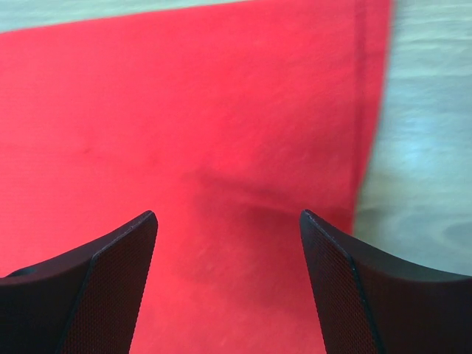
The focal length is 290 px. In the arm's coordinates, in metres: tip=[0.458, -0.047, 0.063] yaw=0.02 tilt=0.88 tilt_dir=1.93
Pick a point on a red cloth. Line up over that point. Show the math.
Red cloth: at (223, 118)
Going straight down, the gripper lands at: (252, 205)
Gap right in the image ≈ -0.018 m
Gap up in the image ≈ 0.056 m
Image right, in the arm's axes = (cos(yaw), sin(yaw)) = (cos(0.02), sin(0.02)) = (1.000, 0.020)
Image up, in the arm's axes = (-sin(yaw), cos(yaw)) = (-0.020, 1.000)
Move = gap right * image right + gap up * image up = -0.018 * (1.000, 0.020) + 0.056 * (-0.020, 1.000) = (-0.019, 0.056) m
New position = tip + move = (0.458, -0.047) + (-0.019, 0.056) = (0.439, 0.009) m
Distance to move = sqrt((-0.019)^2 + 0.056^2) = 0.059 m
Lined up before the move (within 0.02 m)? 0.059 >= 0.02, so no
